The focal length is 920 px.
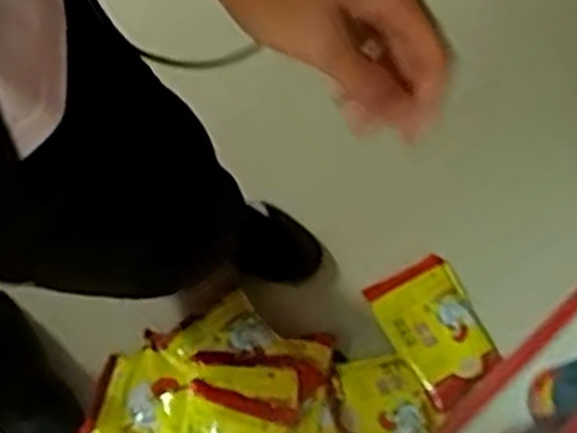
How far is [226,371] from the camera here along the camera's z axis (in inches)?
49.96

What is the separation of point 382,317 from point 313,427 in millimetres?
227

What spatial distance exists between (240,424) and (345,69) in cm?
83.9

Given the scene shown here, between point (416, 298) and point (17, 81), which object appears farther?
point (416, 298)

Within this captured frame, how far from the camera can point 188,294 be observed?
54.48 inches

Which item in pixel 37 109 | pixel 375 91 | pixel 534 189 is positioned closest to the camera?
pixel 375 91

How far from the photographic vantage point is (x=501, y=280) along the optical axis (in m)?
2.07

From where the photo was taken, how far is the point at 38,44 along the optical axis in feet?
1.67

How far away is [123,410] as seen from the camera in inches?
51.76

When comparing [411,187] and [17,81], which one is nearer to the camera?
[17,81]

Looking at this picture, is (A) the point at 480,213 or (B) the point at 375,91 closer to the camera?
(B) the point at 375,91

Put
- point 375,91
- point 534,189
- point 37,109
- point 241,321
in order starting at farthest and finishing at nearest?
point 534,189
point 241,321
point 37,109
point 375,91

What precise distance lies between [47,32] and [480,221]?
1764mm

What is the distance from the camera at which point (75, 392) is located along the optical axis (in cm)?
137.1

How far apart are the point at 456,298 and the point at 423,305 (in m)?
0.06

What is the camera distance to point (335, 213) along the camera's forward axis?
222.2cm

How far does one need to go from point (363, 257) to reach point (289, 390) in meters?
0.97

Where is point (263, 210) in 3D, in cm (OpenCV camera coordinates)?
(-3.9, -1.0, 141.9)

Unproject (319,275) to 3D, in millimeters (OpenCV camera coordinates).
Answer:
(49, 92, 1438)

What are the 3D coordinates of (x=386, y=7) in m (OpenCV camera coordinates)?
(0.048, -0.103, 0.452)

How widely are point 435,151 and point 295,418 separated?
1.17 m

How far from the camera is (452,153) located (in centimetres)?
218.9

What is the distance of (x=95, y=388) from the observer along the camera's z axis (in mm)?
1368
